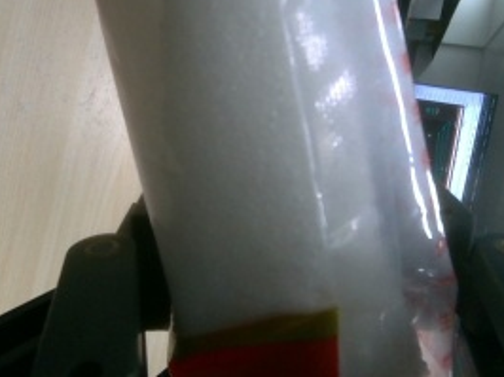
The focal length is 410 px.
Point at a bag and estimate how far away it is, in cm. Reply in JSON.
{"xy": [270, 129], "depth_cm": 6.7}
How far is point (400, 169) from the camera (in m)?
0.075
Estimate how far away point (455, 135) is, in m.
3.619
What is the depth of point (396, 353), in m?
0.072
